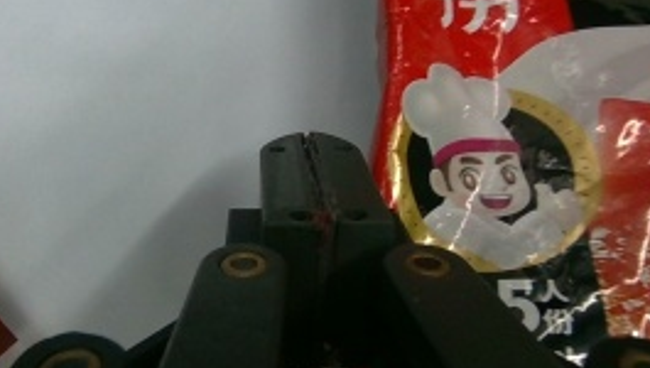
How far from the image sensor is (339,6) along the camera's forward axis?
0.140m

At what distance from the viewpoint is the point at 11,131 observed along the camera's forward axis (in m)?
0.124

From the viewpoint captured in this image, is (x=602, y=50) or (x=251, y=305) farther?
(x=602, y=50)

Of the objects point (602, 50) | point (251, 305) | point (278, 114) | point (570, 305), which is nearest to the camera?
point (251, 305)

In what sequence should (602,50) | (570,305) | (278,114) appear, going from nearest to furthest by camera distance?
(570,305)
(602,50)
(278,114)

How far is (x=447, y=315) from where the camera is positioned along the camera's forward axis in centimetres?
6.4

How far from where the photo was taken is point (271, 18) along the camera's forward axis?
0.137 metres

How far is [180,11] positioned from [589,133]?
9.9cm

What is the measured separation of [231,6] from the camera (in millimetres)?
137

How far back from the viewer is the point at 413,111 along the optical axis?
0.102 metres

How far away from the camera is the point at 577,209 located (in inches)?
3.78

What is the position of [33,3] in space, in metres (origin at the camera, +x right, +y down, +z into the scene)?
(-0.079, -0.049, 0.133)

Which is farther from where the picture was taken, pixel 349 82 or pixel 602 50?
pixel 349 82

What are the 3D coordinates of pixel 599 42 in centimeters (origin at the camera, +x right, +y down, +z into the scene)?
(5.4, -2.8, 11.2)

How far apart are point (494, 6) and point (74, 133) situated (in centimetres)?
10.1

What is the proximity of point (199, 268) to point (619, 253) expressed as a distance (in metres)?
0.067

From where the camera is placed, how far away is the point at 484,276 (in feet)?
0.309

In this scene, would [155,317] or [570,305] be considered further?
[155,317]

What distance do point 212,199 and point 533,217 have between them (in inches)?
2.68

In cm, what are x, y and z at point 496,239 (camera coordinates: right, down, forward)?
(2.9, 0.9, 9.7)

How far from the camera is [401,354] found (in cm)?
7.1

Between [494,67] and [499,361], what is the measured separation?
0.232 feet

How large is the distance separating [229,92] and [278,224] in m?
0.065
